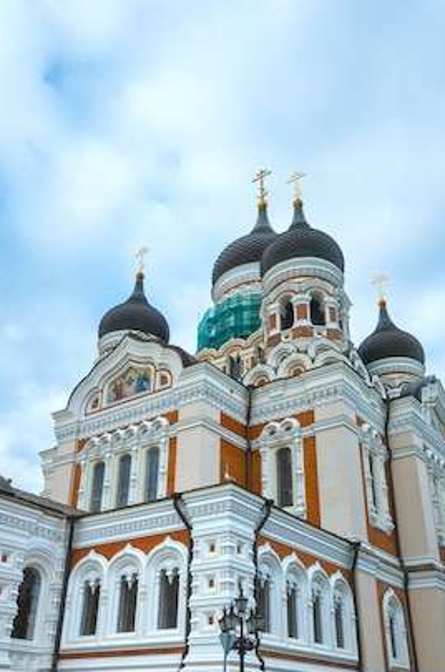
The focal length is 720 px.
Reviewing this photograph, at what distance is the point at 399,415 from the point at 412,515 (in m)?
3.30

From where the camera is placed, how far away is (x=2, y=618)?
15600 mm

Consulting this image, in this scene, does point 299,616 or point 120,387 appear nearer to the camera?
point 299,616

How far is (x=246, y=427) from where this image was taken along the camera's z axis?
76.4ft

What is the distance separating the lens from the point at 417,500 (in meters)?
23.2

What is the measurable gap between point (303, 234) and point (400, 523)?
37.6 ft

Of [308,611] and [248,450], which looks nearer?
[308,611]

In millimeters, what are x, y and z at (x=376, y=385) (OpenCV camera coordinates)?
(5613, 1835, 26738)

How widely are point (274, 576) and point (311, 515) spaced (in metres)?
4.71

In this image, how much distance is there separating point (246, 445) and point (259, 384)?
2.98 meters

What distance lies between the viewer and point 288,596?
54.6 feet

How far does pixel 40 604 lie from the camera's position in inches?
669

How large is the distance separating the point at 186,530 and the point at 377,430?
33.5 ft

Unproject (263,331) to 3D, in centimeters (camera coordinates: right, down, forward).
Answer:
(163, -18, 2923)

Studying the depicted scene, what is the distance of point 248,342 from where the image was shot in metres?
31.7

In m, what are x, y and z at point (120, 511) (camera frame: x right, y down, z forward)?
(-2.41, 4.15, 17.19)

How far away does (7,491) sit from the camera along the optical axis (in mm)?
17114

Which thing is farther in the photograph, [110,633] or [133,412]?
[133,412]

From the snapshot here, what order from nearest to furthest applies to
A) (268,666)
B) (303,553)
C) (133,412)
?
1. (268,666)
2. (303,553)
3. (133,412)

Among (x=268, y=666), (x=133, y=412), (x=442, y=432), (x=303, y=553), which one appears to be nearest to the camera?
(x=268, y=666)

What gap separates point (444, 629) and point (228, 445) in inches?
323

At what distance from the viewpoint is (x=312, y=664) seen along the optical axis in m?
16.4

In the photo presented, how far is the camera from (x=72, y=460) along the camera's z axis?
2381 cm
